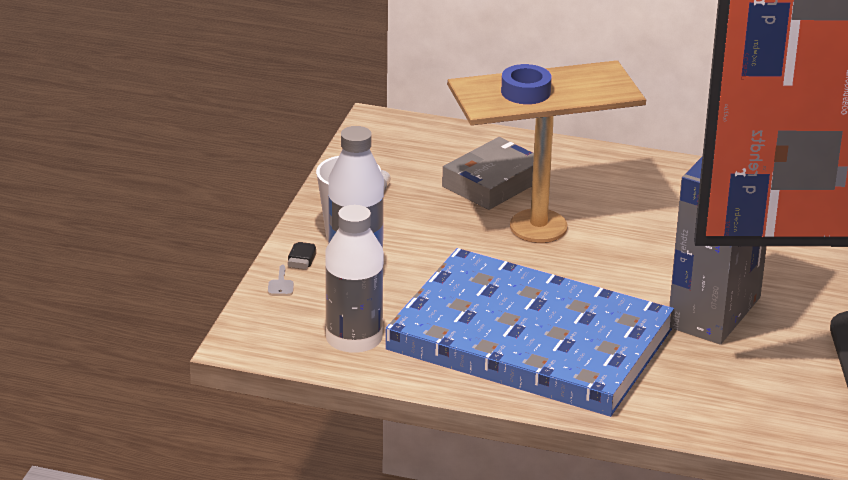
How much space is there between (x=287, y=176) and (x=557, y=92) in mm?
1528

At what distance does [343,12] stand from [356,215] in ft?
7.210

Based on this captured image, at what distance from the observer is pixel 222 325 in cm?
216.5

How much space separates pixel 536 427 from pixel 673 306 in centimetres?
21.2

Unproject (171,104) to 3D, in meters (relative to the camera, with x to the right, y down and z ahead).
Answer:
(-0.446, -0.239, 3.915)

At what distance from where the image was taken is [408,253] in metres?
2.281

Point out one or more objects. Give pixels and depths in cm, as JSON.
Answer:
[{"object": "bottle", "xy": [354, 283], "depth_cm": 208.8}, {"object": "box", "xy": [490, 173], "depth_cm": 236.7}]

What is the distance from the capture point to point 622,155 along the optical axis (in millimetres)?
2458

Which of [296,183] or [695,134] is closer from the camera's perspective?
[695,134]

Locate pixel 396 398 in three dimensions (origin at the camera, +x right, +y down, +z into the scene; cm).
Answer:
(-2.6, 14.8, 207.2)

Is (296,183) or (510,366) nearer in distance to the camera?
(510,366)

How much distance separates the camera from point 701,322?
2152mm

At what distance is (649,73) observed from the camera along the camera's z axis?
2.617 metres

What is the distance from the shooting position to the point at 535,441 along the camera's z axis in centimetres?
205.2

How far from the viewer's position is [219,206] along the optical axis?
362.9 cm

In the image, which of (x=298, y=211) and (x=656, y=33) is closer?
(x=298, y=211)

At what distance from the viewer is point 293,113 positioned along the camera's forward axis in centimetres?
389.6

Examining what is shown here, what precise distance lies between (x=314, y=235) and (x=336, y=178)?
160mm
